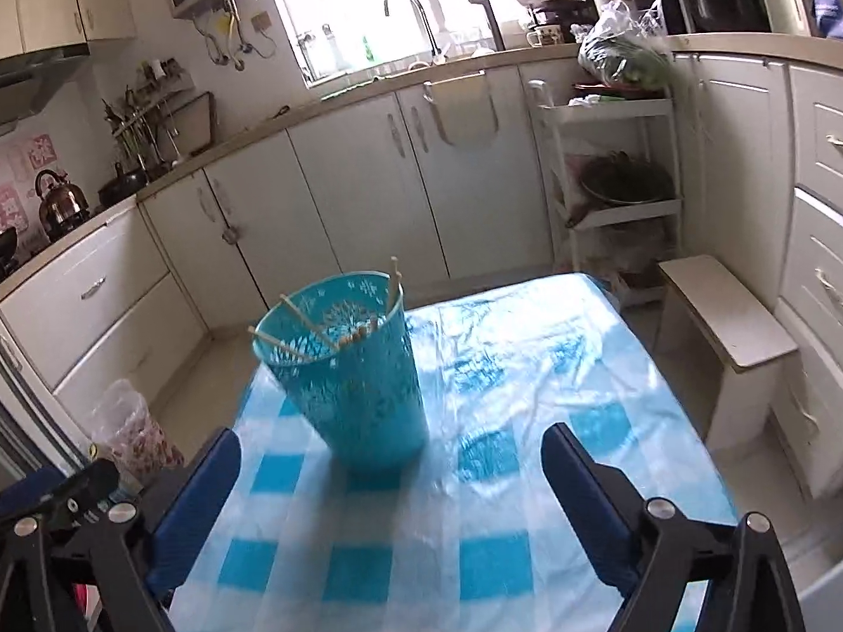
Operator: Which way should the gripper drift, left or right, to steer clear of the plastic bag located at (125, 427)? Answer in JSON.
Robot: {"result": "right"}
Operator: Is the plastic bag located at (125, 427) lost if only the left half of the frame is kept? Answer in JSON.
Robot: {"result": "no"}
